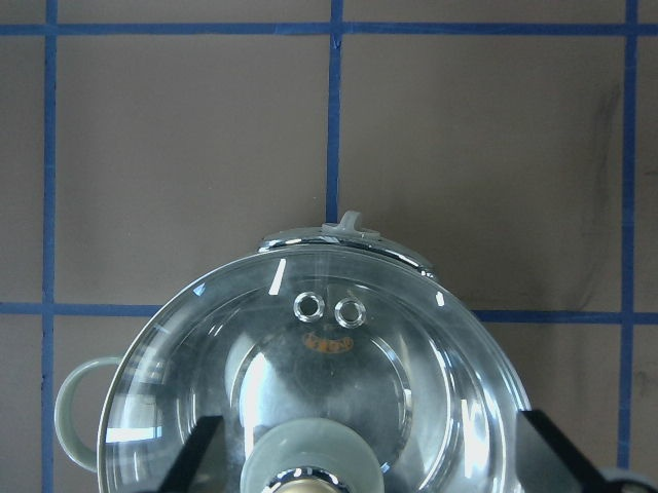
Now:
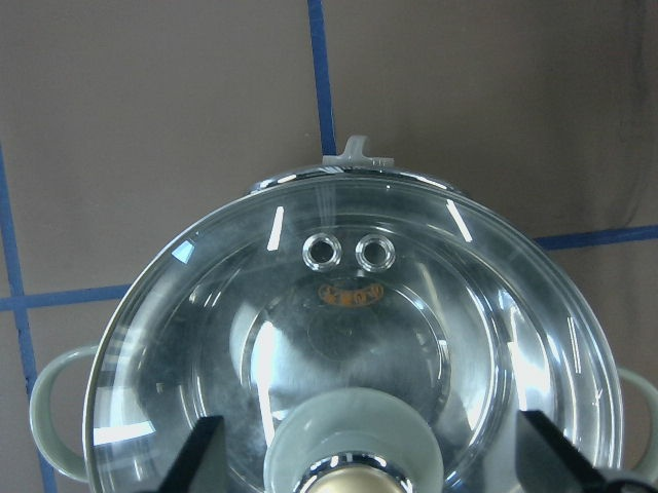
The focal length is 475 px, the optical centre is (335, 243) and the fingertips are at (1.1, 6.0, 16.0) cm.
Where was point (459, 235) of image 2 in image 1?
[420, 306]
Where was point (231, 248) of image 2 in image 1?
[238, 291]
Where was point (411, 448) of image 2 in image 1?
[360, 473]
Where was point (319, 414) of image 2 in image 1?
[291, 435]
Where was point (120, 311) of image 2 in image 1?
[144, 332]
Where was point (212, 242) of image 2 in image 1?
[224, 286]
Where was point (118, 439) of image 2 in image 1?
[125, 439]
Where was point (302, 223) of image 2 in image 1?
[298, 279]
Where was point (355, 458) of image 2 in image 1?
[314, 472]
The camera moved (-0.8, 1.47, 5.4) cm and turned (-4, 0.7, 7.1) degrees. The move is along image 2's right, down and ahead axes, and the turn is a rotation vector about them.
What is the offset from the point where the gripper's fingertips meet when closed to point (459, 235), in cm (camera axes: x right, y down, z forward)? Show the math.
Same point in image 1: (420, 306)
Lens distortion: small
With the camera's turn undone = (420, 306) rotated by (4, -0.7, -7.1) degrees = (419, 262)
Parallax in x = 419 − 459 = -40 px
Pixels from centre = 419 − 335 = 84 px
Depth = (focal length × move right − pixels from centre × move ahead) ÷ parallax = (475 × (-0.8) − 84 × 5.4) ÷ (-40) = (-380 − 453.6) ÷ (-40) = -833.6 ÷ (-40) = 20.8 cm
Right of the camera = (x − centre x) × depth ÷ focal length = (459 − 335) × 20.8 ÷ 475 = 5.4 cm
Down from the camera = (y − centre y) × depth ÷ focal length = (235 − 243) × 20.8 ÷ 475 = -0.4 cm
Offset = (right, down, depth) − fingertips = (5.4, -0.4, 20.8) − (1.1, 6.0, 16.0) = (4.3, -6.4, 4.8) cm
If I closed now, would that point be between the fingertips? no
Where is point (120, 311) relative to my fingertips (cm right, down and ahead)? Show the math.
Same point in image 1: (144, 332)
Lens distortion: small
With the camera's turn undone = (144, 332) rotated by (4, -0.7, -7.1) degrees = (150, 321)
Parallax in x = 150 − 120 = 30 px
Pixels from centre = 150 − 335 = -185 px
Depth = (focal length × move right − pixels from centre × move ahead) ÷ parallax = (475 × (-0.8) − (-185) × 5.4) ÷ 30 = (-380 − (-999)) ÷ 30 = 619 ÷ 30 = 20.6 cm
Right of the camera = (x − centre x) × depth ÷ focal length = (120 − 335) × 20.6 ÷ 475 = -9.3 cm
Down from the camera = (y − centre y) × depth ÷ focal length = (311 − 243) × 20.6 ÷ 475 = 2.9 cm
Offset = (right, down, depth) − fingertips = (-9.3, 2.9, 20.6) − (1.1, 6.0, 16.0) = (-10.4, -3.1, 4.6) cm
If I closed now, would that point be between the fingertips? no
